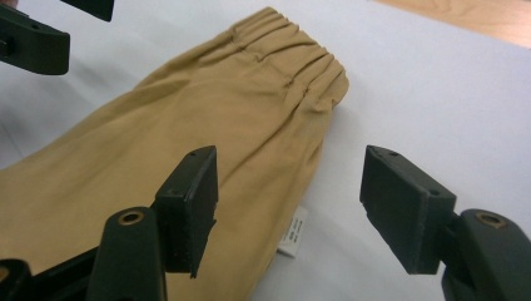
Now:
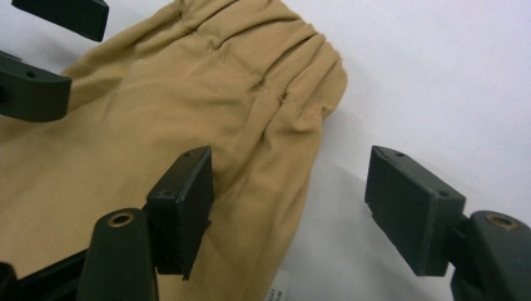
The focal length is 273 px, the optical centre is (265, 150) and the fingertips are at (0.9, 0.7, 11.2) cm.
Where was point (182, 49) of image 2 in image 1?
[236, 61]
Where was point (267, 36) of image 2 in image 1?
[295, 54]
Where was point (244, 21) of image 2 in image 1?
[279, 44]
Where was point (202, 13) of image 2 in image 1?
[249, 38]
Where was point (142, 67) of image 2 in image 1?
[204, 72]
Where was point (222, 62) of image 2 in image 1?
[264, 69]
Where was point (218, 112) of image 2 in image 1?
[262, 100]
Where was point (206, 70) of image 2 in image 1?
[252, 74]
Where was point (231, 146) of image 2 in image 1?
[269, 120]
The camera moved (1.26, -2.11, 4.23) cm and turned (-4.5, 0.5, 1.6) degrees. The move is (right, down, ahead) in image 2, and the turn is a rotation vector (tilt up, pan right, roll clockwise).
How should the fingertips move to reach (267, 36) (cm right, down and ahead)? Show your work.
Match in image 1: (295, 54)
Lens distortion: small
Without the rotation = (295, 54) rotated by (4.5, -0.5, -1.6) degrees = (290, 28)
Shift in x = 290 - 267 = 23 px
Pixels from centre = 290 - 265 = 25 px
Depth = (focal length * move right - pixels from centre * move ahead) / shift = (273 * 1.26 - 25 * 4.23) / 23 = (343.98 - 105.75) / 23 = 238.23 / 23 = 10.4 cm
Right of the camera = (x - centre x) * depth / focal length = (267 - 265) * 10.4 / 273 = 0.1 cm
Down from the camera = (y - centre y) * depth / focal length = (36 - 150) * 10.4 / 273 = -4.3 cm
From the fingertips = (right, down, depth) - fingertips = (0.1, -4.3, 10.4) - (0.9, 0.7, 11.2) = (-0.8, -5.0, -0.8) cm
Between the fingers? no
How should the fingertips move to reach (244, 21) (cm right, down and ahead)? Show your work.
Match in image 1: (279, 44)
Lens distortion: small
Without the rotation = (279, 44) rotated by (4.5, -0.5, -1.6) degrees = (274, 18)
Shift in x = 274 - 244 = 30 px
Pixels from centre = 274 - 265 = 9 px
Depth = (focal length * move right - pixels from centre * move ahead) / shift = (273 * 1.26 - 9 * 4.23) / 30 = (343.98 - 38.07) / 30 = 305.91 / 30 = 10.2 cm
Right of the camera = (x - centre x) * depth / focal length = (244 - 265) * 10.2 / 273 = -0.8 cm
Down from the camera = (y - centre y) * depth / focal length = (21 - 150) * 10.2 / 273 = -4.8 cm
From the fingertips = (right, down, depth) - fingertips = (-0.8, -4.8, 10.2) - (0.9, 0.7, 11.2) = (-1.7, -5.5, -1.0) cm
Between the fingers? no
